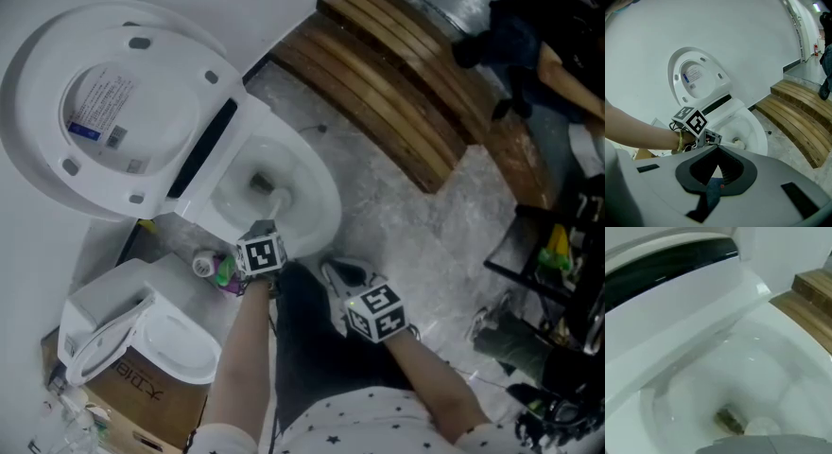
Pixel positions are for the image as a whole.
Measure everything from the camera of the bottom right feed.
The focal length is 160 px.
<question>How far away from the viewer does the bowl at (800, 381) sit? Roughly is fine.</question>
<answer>About 30 cm</answer>
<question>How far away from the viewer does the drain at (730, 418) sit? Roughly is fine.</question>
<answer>About 45 cm</answer>
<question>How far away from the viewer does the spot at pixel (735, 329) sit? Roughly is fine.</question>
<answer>About 36 cm</answer>
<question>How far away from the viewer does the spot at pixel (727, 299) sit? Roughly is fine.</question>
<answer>About 31 cm</answer>
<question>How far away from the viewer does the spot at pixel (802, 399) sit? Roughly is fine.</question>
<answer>About 30 cm</answer>
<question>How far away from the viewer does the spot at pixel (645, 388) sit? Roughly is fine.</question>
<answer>About 25 cm</answer>
